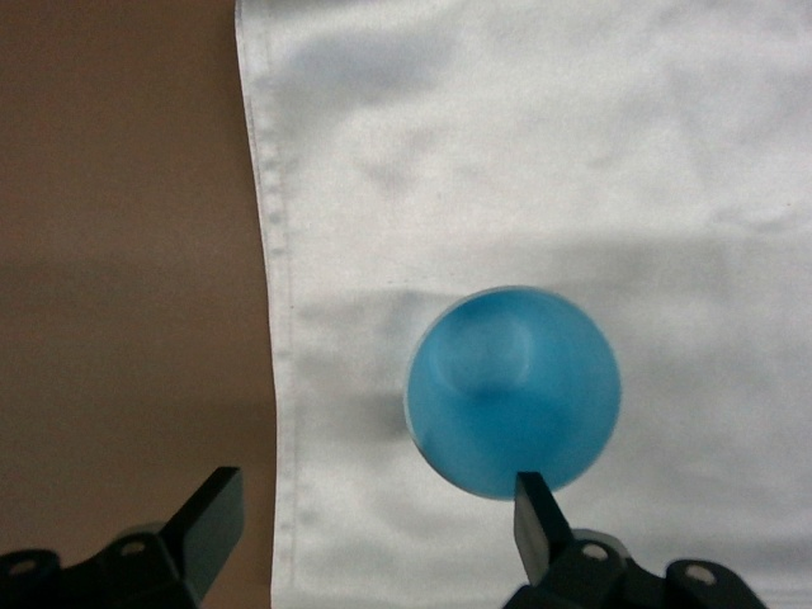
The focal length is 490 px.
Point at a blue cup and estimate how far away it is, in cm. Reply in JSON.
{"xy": [513, 390], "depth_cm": 25.0}
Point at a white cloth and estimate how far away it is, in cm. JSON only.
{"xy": [533, 140], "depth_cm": 24.0}
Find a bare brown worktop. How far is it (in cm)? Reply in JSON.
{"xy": [121, 279], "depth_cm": 25.2}
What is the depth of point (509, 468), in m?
0.194
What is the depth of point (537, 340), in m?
0.245
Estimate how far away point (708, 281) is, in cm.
24.7
